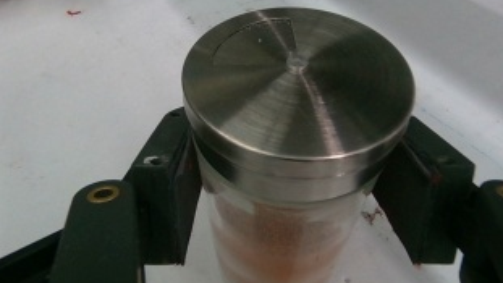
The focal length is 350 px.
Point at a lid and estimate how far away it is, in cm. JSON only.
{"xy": [298, 83], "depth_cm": 6.1}
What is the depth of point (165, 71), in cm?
22.8
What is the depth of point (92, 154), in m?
0.184
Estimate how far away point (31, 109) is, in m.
0.207
